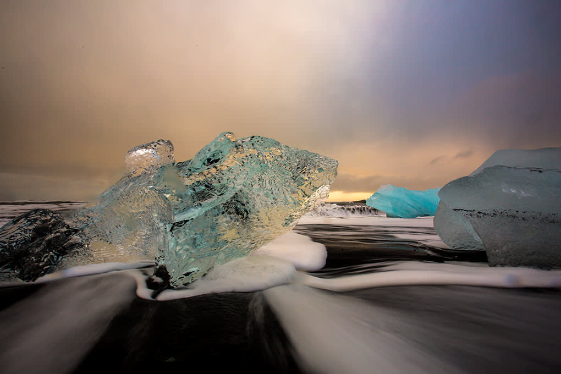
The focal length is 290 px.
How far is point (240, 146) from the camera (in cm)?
80.0
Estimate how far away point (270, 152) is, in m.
0.830
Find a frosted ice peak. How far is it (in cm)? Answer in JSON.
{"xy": [205, 203], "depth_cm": 75.6}
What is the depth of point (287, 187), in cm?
83.2
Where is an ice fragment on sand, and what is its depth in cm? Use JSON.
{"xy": [404, 201], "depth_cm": 404.1}
